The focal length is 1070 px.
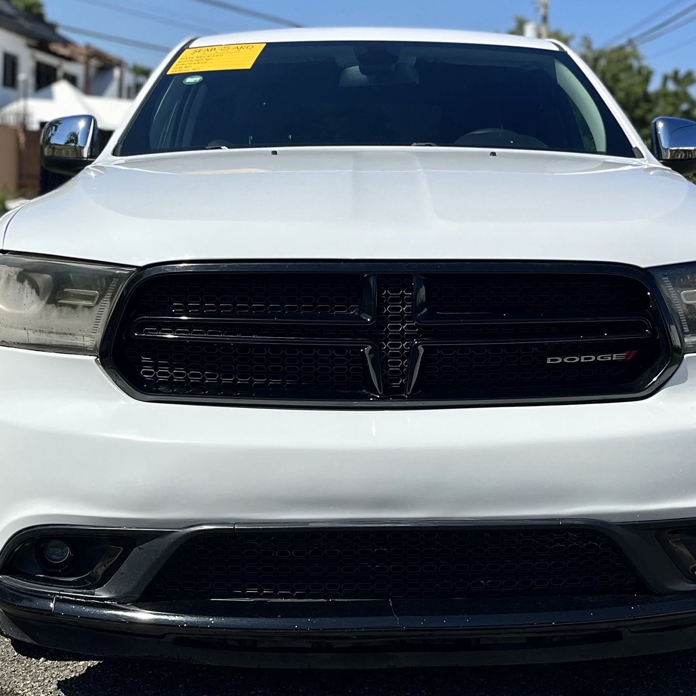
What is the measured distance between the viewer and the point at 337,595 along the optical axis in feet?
7.34

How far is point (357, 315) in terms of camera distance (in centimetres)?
223

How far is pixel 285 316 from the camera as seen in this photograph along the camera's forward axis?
7.38 feet

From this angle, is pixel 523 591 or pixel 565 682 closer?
pixel 523 591

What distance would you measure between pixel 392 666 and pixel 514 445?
20.8 inches

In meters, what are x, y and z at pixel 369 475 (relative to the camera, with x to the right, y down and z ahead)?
(0.04, 0.25, 2.11)

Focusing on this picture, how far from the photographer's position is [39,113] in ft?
113

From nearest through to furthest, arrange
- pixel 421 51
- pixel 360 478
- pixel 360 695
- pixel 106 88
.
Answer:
pixel 360 478
pixel 360 695
pixel 421 51
pixel 106 88

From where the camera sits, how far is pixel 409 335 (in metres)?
2.22

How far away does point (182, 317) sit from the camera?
2.26m

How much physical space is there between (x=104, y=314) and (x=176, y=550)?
509mm

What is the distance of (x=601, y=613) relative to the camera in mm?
2180

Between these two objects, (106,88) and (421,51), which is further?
(106,88)

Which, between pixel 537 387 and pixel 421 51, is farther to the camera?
pixel 421 51

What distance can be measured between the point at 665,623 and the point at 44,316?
4.76 feet

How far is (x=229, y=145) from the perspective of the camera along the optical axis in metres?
3.43

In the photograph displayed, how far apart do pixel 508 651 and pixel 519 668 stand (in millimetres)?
569

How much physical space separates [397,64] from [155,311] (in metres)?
1.96

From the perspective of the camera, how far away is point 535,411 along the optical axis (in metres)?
2.19

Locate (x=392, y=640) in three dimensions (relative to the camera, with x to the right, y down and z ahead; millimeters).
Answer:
(89, 585, 2175)

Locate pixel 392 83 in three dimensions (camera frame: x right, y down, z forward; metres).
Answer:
(0.16, -0.95, 3.81)

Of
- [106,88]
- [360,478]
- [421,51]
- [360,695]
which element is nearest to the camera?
[360,478]

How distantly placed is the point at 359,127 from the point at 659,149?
1058 mm
